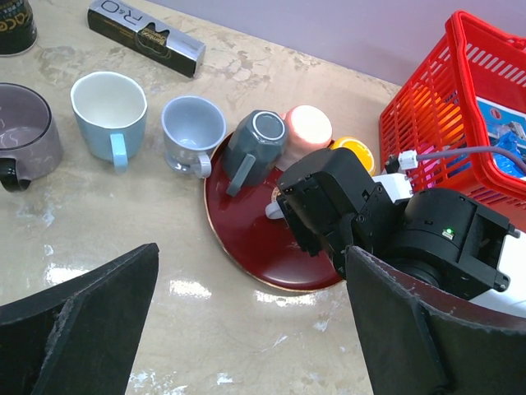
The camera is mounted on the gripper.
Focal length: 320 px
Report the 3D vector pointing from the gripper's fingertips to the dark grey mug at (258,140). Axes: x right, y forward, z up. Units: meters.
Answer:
-0.005, 0.280, 0.104
